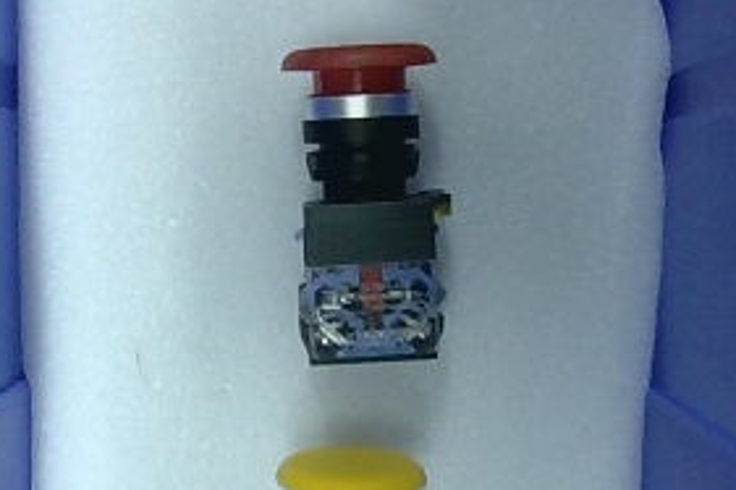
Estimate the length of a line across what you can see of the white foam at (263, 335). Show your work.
True size ≈ 16.8 cm
Endpoints: (27, 335), (650, 335)
Size in the image = 650 − 27 = 623 px
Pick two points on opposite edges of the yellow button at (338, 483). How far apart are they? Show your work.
True size ≈ 3.8 cm
Endpoints: (278, 483), (425, 483)
Size in the image = 425 − 278 = 147 px
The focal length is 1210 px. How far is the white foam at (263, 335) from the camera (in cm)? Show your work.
Depth = focal length × true size / size in the image = 1210 × 16.8 / 623 = 32.6 cm
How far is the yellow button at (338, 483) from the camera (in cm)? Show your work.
Depth = focal length × true size / size in the image = 1210 × 3.8 / 147 = 31.3 cm
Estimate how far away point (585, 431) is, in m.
0.329
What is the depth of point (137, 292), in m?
0.327
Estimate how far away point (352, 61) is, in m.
0.285
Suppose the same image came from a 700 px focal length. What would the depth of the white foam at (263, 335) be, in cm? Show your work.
Depth = focal length × true size / size in the image = 700 × 16.8 / 623 = 18.9 cm
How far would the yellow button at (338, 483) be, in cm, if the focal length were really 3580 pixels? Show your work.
Depth = focal length × true size / size in the image = 3580 × 3.8 / 147 = 92.5 cm
